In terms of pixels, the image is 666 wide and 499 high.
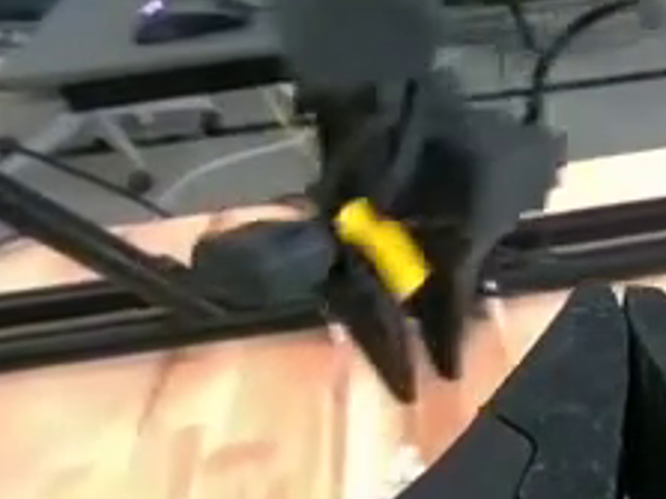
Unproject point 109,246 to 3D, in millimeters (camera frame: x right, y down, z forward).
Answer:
(-143, -4, 686)

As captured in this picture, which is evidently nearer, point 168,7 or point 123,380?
point 123,380

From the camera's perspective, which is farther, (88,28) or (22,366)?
(88,28)

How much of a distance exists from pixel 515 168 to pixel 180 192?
2.438m

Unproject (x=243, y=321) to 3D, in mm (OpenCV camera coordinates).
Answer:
(-57, 48, 697)

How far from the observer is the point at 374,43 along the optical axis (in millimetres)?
347

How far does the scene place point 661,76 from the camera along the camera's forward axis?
9.277ft

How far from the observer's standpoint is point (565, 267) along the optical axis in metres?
0.668

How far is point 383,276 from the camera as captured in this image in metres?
0.414

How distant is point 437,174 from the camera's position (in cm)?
39.7

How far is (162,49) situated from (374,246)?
2.369ft

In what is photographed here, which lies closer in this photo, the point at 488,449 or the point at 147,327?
the point at 488,449

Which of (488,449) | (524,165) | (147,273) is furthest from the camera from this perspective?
(147,273)

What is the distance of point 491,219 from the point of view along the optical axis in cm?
41.2

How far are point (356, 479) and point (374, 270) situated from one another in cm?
19.3

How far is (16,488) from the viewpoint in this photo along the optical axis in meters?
0.624

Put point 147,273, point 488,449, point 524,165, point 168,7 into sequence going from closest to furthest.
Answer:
1. point 488,449
2. point 524,165
3. point 147,273
4. point 168,7

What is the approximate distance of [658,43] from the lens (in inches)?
121.30

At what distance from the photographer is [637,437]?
8.3 cm

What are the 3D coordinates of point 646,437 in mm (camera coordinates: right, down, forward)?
(27, 17, 83)

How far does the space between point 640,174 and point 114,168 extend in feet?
7.830

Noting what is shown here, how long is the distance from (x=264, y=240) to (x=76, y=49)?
79.6 cm

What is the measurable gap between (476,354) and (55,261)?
37.0 cm
